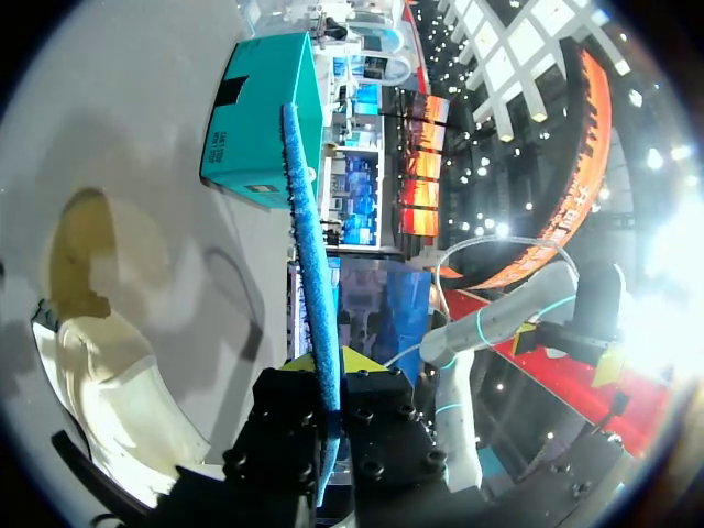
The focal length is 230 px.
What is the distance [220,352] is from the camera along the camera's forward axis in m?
0.373

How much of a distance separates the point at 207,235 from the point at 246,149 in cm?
15.5

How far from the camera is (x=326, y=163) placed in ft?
22.413

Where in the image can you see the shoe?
(111, 374)

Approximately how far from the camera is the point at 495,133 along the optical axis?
467.9cm

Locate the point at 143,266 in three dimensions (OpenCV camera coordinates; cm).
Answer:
(-22.4, 0.5, 19.0)

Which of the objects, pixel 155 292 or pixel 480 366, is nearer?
pixel 155 292

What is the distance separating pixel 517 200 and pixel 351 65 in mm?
5295

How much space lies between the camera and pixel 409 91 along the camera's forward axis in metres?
6.037

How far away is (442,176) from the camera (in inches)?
260.58

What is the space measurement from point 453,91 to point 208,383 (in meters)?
9.077

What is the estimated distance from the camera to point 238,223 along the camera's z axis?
1.478ft

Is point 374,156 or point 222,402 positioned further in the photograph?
point 374,156

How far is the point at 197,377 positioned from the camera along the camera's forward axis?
11.18 inches

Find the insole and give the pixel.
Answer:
(312, 254)

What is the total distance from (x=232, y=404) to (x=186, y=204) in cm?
40.6

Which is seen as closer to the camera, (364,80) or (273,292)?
(273,292)

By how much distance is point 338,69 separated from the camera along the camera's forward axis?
4315 mm

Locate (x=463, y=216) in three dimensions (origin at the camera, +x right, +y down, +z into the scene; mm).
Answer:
(3790, -1456, 6566)
